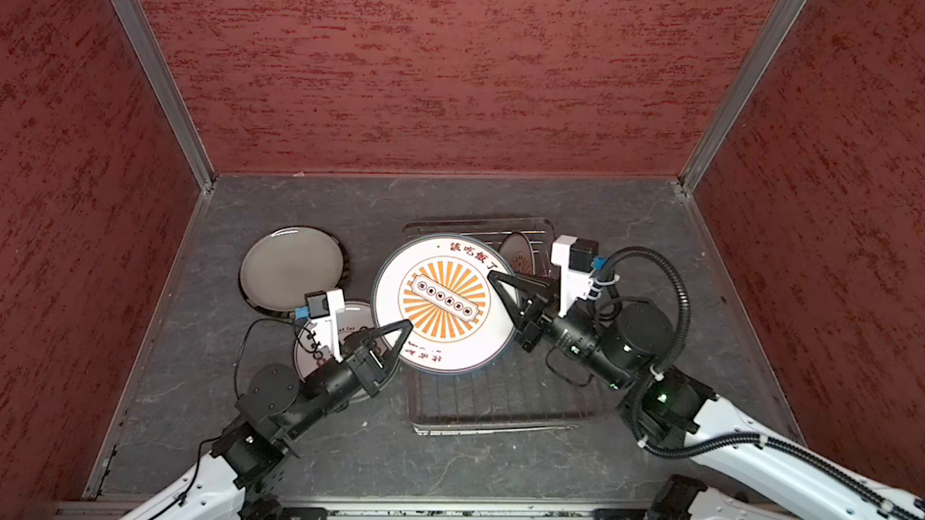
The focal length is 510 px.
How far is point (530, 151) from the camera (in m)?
1.227
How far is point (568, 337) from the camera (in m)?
0.604
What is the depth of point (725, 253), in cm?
115.9
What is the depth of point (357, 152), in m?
1.230
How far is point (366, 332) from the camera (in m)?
0.673
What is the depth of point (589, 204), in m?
1.208
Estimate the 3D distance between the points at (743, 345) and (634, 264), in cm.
25.2
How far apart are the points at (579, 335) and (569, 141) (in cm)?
70.9
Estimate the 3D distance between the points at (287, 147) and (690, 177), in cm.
99.8
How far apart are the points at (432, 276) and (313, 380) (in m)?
0.201
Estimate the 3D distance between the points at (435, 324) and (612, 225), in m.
0.644
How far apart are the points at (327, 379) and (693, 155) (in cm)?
104.3
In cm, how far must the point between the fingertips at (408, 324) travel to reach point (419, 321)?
1.9
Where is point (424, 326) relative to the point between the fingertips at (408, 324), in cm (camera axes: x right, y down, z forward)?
2.2, 0.2, -0.6
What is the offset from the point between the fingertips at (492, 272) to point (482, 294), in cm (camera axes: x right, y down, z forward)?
-1.2, 3.1, 0.9
